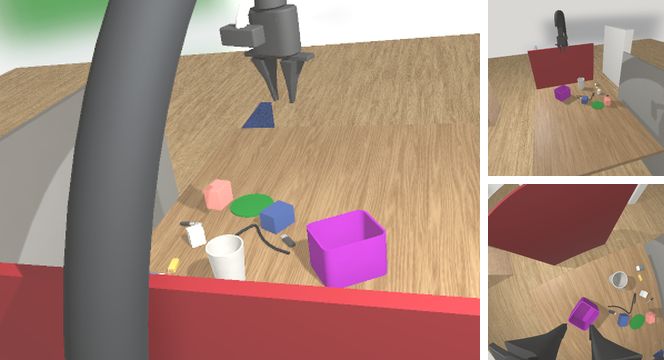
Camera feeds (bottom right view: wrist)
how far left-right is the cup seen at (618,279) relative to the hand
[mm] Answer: 162 mm right
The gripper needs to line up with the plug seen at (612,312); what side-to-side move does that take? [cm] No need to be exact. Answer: 14 cm right
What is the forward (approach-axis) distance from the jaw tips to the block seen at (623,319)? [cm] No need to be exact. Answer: 33 cm
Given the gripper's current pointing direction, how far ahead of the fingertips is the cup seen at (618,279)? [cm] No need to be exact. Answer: 35 cm
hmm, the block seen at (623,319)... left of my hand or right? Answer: right
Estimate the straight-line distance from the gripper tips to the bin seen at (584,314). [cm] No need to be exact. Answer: 39 cm
